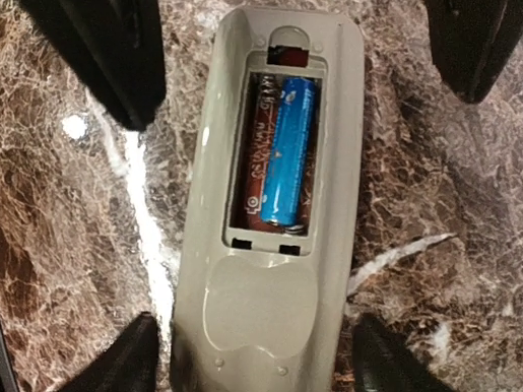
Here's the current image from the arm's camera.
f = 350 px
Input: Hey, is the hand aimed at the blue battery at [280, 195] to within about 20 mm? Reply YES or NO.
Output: NO
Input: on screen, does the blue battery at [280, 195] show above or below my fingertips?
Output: above
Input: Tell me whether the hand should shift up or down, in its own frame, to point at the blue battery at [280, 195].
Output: up
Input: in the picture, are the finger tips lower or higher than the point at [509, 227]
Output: lower
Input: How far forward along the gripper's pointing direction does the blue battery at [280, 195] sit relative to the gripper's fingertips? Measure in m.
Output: roughly 0.016 m
